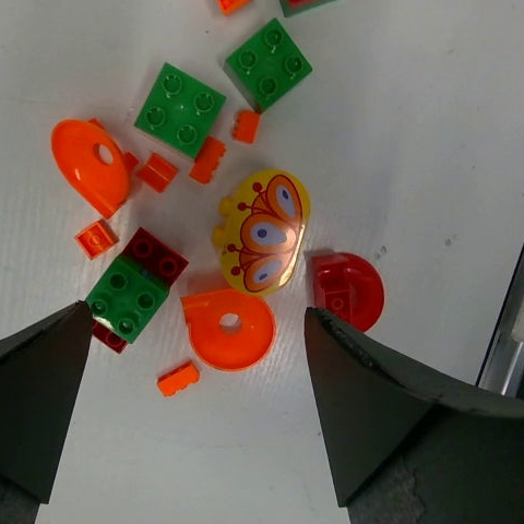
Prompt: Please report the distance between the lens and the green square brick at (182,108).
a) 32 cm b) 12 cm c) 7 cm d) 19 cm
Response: d)

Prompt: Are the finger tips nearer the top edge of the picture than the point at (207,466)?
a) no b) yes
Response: b)

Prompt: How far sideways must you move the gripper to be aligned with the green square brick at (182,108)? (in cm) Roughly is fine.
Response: left 1 cm

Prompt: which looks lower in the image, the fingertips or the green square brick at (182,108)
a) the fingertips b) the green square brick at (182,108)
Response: a)

